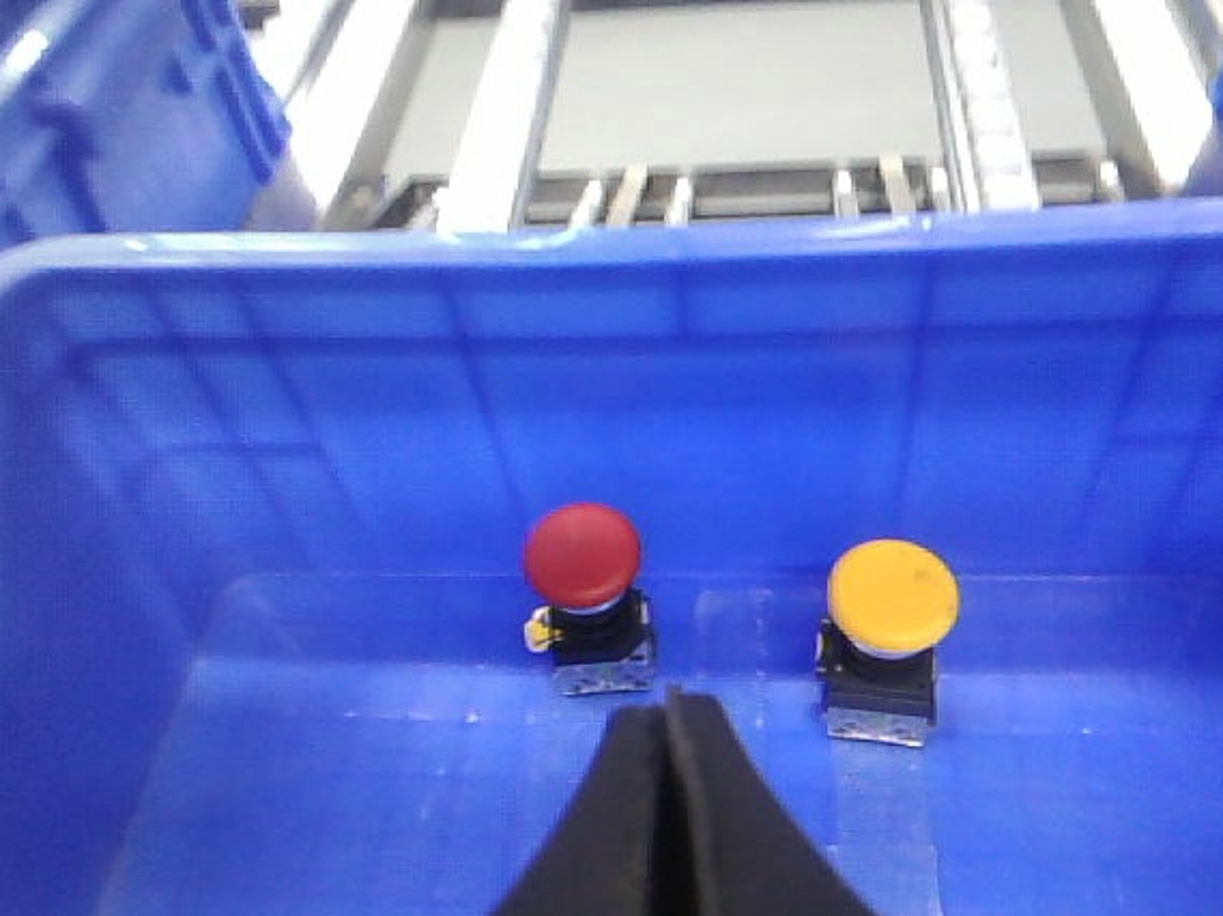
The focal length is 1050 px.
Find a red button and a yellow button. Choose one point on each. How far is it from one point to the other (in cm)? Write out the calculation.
Red button: at (583, 547), depth ≈ 32.8 cm
Yellow button: at (895, 592), depth ≈ 30.7 cm
Difference in the image plane ≈ 9.3 cm
Depth difference = 32.8 − 30.7 = 2.1 cm
Distance = √(difference in the image plane² + depth difference²) = √(9.3² + 2.1²) = 9.5 cm
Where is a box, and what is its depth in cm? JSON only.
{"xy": [274, 747], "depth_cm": 37.7}
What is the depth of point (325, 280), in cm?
30.2
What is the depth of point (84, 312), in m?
0.320
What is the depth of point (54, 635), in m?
0.327
